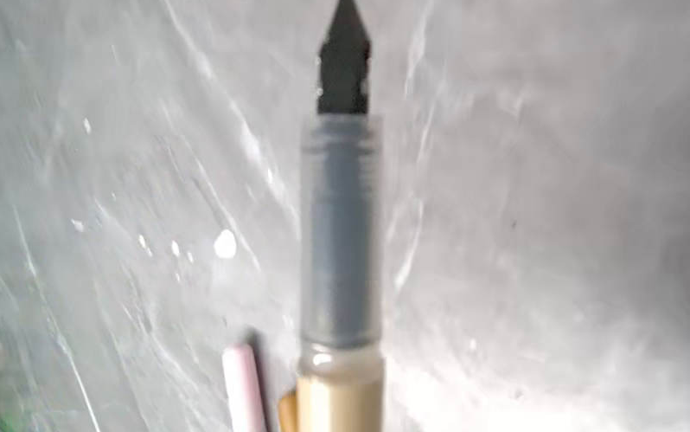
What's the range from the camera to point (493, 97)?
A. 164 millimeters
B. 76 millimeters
A.
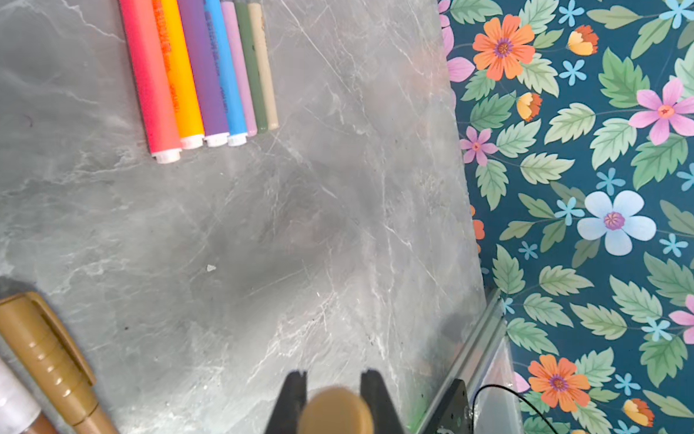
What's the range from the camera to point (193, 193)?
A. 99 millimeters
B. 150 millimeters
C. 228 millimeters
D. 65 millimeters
C.
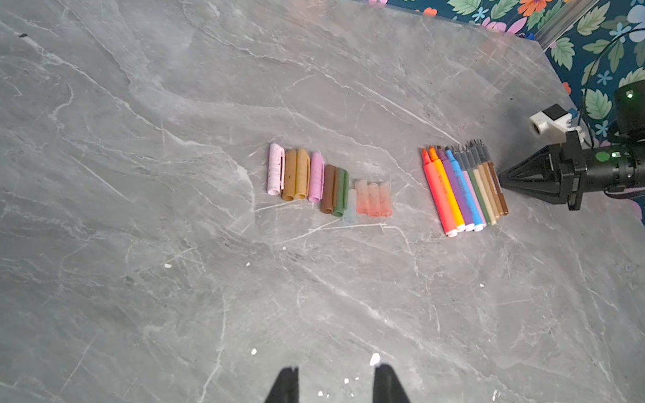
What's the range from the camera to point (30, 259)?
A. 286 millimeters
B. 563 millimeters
A.
